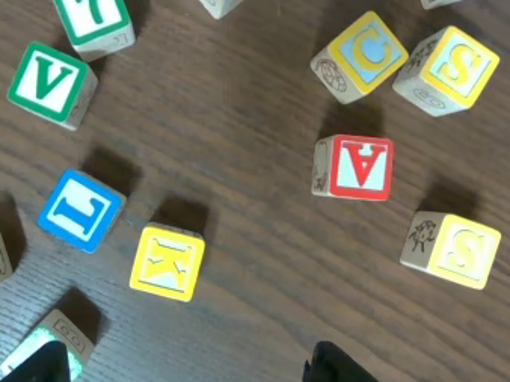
How broad is the blue block near 82,209?
0.031m.

Quick one: is the yellow block near 169,255 under 0.018m wide? (Y/N)
N.

How far is the blue block near 82,209 from where the picture was taken?
0.227m.

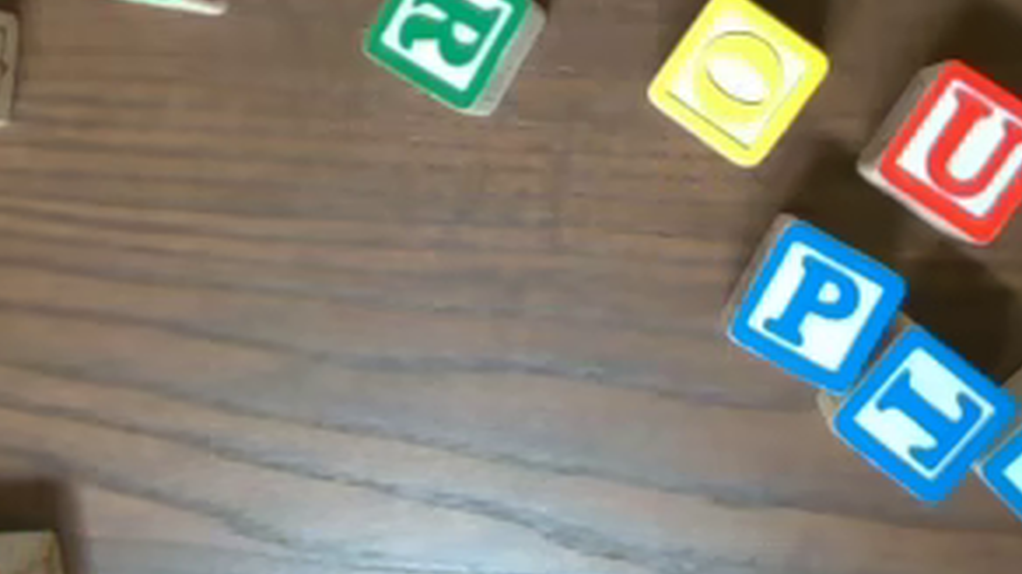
How far is the green cube near 456,29 from where the picture was taken?
0.257m.

